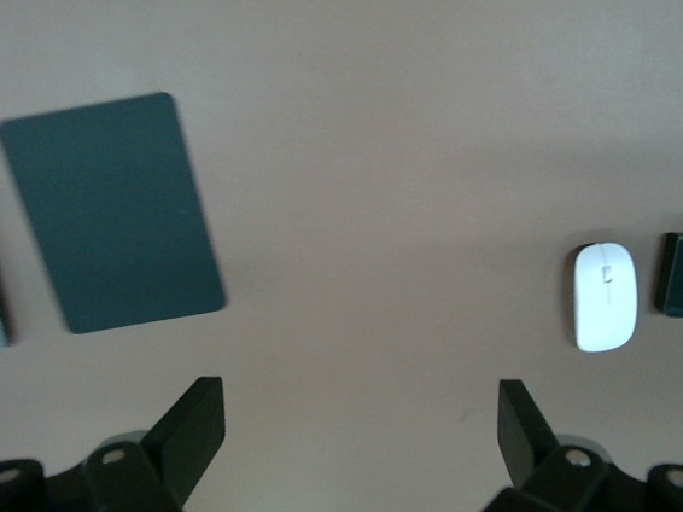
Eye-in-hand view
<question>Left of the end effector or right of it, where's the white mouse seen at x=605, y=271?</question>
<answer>right</answer>
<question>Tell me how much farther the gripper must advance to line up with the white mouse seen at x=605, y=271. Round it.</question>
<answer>28 cm</answer>
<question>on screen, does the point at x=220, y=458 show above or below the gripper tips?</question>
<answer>below</answer>
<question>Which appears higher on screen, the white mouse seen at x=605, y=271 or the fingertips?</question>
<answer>the white mouse seen at x=605, y=271</answer>
